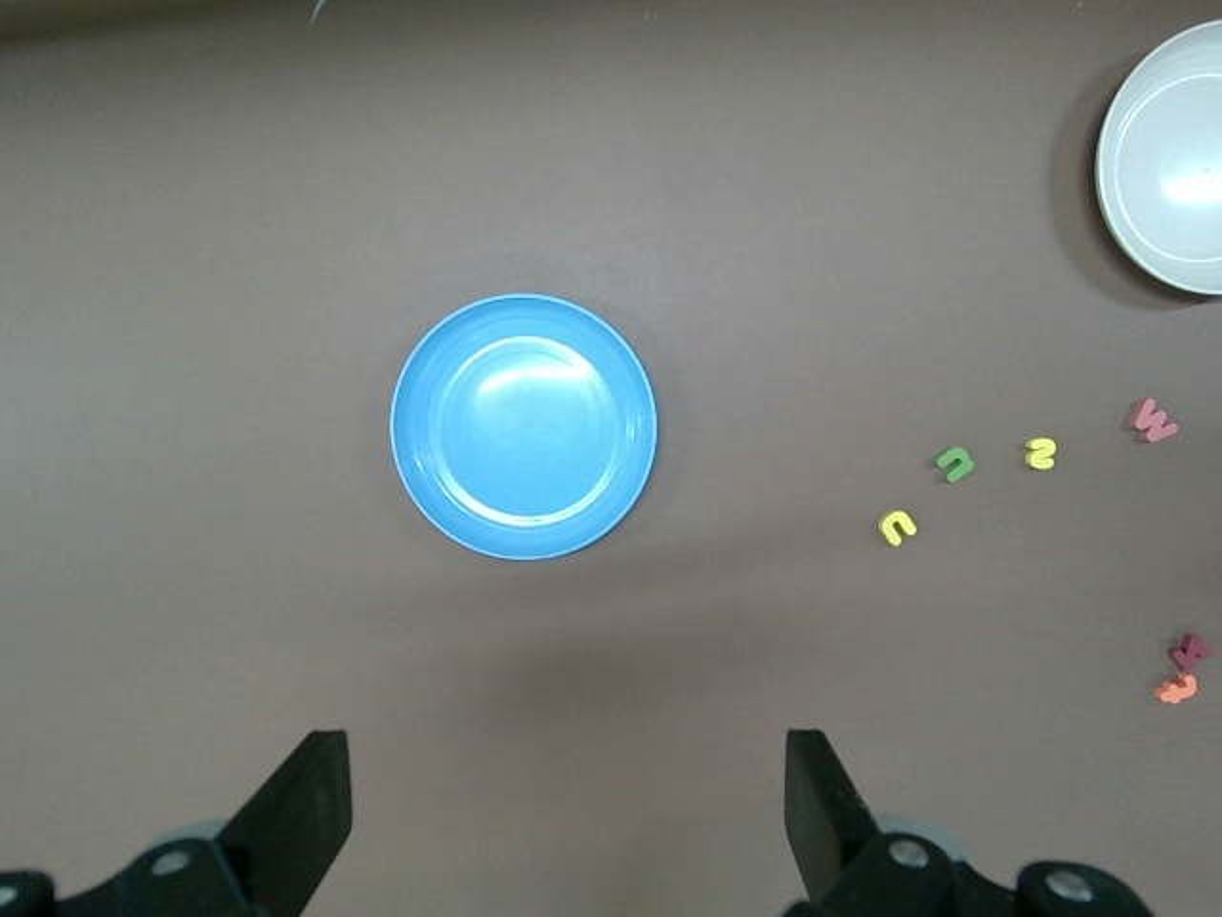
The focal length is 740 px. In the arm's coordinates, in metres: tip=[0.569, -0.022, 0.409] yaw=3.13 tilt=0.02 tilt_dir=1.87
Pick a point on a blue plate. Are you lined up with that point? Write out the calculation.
Blue plate: pixel (524, 415)
Going straight down, the gripper lands at: (600, 490)
Gap right in the image ≈ -0.057 m
Gap up in the image ≈ 0.057 m
Image right, in the arm's axes = (cos(yaw), sin(yaw)) = (cos(3.13), sin(3.13)) = (-1.000, 0.012)
Image up, in the arm's axes = (-sin(yaw), cos(yaw)) = (-0.012, -1.000)
Move = gap right × image right + gap up × image up = -0.057 × (-1.000, 0.012) + 0.057 × (-0.012, -1.000) = (0.056, -0.058) m
Target = tip + move = (0.569, -0.022) + (0.056, -0.058) = (0.625, -0.080) m
Distance to move = √(0.056² + (-0.058)²) = 0.081 m
Lined up (within 0.02 m)? 0.081 ≥ 0.02, so no
